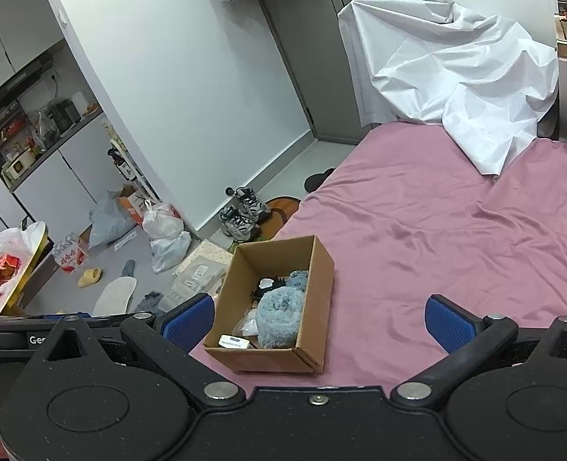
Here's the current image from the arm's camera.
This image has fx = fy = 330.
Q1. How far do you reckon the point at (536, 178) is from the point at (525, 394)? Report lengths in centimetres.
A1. 59.5 centimetres

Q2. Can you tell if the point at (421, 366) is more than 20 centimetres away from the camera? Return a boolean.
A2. true

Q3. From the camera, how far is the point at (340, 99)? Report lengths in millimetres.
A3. 1501 millimetres

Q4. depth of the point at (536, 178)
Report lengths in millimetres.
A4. 459 millimetres

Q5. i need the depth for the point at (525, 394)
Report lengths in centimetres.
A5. 4.5 centimetres

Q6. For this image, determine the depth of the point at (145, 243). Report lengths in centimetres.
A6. 175.0 centimetres

